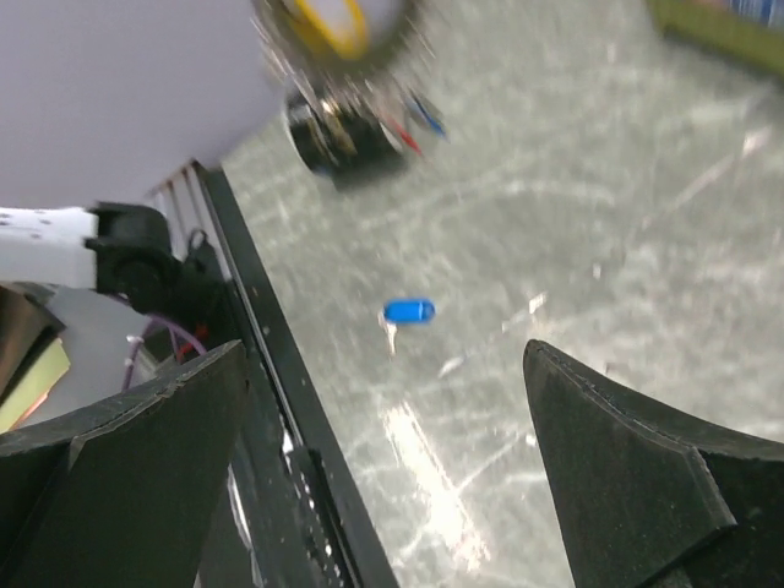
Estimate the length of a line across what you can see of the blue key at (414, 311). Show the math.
Real size ~ 4.9 cm
Endpoints: (384, 311), (435, 311)
Size in pixels = 435 - 384 = 51 px
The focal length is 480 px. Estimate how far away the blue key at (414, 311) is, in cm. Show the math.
Depth = focal length * real size / size in pixels = 480 * 4.9 / 51 = 46.1 cm
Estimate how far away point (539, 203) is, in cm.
43.6
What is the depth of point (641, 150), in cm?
41.9
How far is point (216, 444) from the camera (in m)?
0.124
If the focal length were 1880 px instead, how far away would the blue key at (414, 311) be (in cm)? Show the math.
Depth = focal length * real size / size in pixels = 1880 * 4.9 / 51 = 180.6 cm
